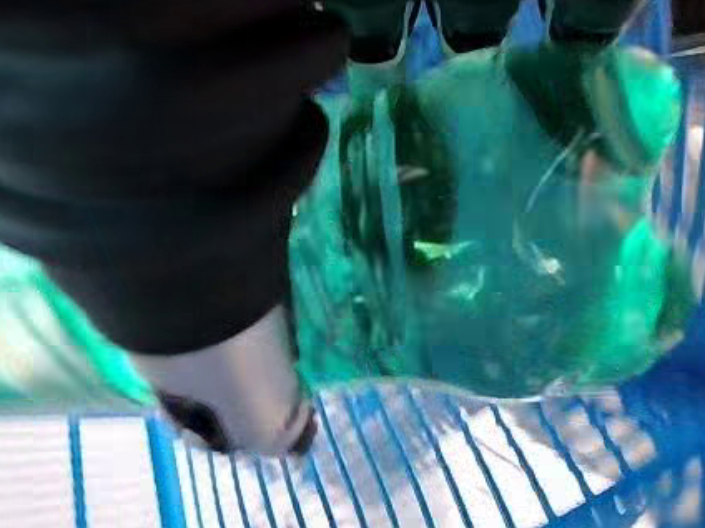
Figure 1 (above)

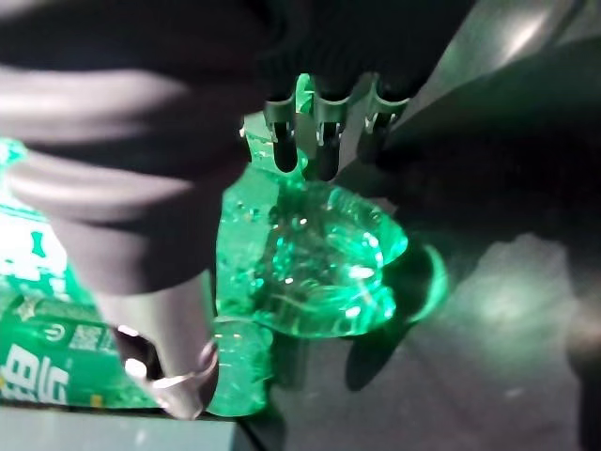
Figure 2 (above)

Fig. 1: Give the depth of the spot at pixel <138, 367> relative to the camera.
about 3.0 inches
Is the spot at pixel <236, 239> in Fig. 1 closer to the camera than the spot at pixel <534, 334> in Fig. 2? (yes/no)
yes
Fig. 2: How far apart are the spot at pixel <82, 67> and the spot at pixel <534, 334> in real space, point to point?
about 5.4 inches
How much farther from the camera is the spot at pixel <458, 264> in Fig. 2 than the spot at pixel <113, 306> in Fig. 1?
2.0 inches
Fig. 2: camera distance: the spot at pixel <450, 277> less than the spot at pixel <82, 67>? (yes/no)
no
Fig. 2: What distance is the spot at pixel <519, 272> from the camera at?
about 4.1 inches
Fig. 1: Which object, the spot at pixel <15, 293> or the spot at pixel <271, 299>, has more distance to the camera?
the spot at pixel <15, 293>
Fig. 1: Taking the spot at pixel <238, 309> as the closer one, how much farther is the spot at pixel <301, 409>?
about 1.5 inches
